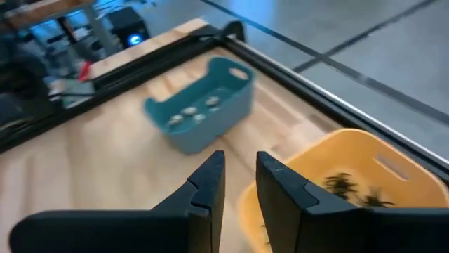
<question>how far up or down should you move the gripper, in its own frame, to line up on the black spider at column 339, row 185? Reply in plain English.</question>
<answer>The up/down offset of the black spider at column 339, row 185 from the tool axis, in the tool frame, is 9.3 cm down.</answer>
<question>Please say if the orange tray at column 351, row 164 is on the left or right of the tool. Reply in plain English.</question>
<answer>To grasp the orange tray at column 351, row 164, the jaws have to slide right.</answer>
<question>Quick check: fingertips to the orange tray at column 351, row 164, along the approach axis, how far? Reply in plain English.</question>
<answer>The gripper's remaining advance to be level with the orange tray at column 351, row 164 is 12.4 cm.</answer>
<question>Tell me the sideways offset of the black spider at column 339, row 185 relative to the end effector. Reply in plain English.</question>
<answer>For the fingers to line up with the black spider at column 339, row 185, the hand should shift 11.5 cm to the right.</answer>
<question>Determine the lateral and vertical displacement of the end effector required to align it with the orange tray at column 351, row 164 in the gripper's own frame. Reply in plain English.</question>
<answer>The alignment correction needed for the orange tray at column 351, row 164 in the gripper's own frame is 13.2 cm to the right and 7.3 cm down.</answer>
